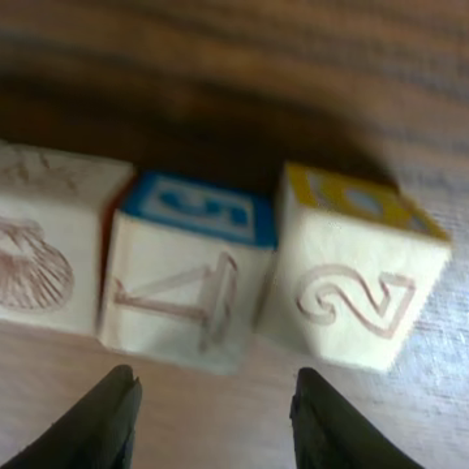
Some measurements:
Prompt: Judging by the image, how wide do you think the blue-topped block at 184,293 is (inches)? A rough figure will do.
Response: 1 in

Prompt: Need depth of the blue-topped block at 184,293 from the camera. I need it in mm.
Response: 80 mm

